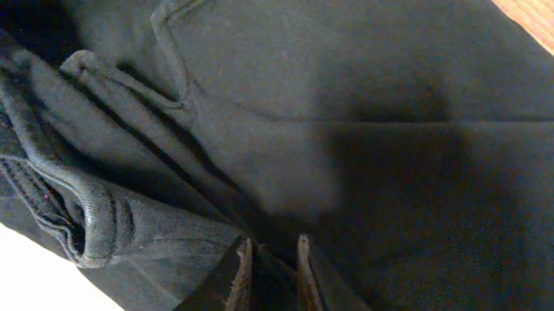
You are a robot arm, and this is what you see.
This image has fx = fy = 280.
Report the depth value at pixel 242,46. 13.5 centimeters
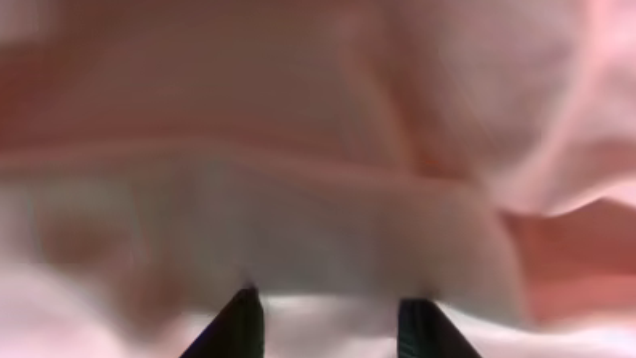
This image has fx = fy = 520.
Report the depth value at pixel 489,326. 10.3 centimeters
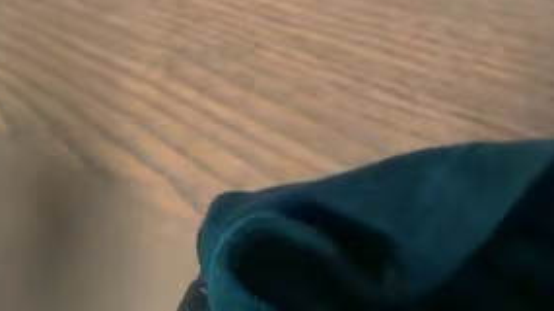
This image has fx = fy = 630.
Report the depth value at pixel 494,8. 28.1 centimeters
